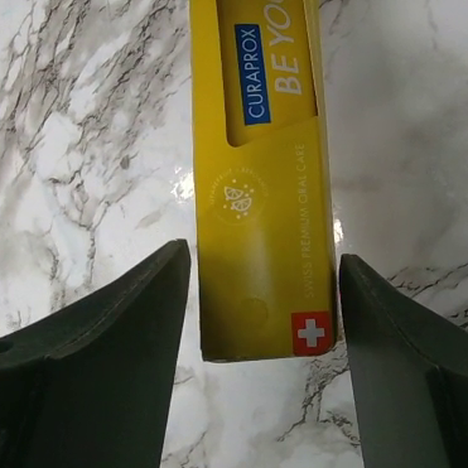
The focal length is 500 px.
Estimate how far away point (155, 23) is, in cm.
24.4
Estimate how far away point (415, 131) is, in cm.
18.6
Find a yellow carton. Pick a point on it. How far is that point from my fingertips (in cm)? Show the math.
Where the fingertips would meet: pixel (258, 267), depth: about 14.9 cm
Yellow carton: pixel (266, 249), depth: about 13.1 cm
Forward = object depth - fingertip depth = 13.1 - 14.9 = -1.8 cm
Right of the fingertips: about 0.3 cm
Down from the fingertips: about -0.7 cm
Distance = sqrt(forward^2 + right^2 + down^2) = sqrt((-1.8)^2 + 0.3^2 + (-0.7)^2) = 2.0 cm
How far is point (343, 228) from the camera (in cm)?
20.1
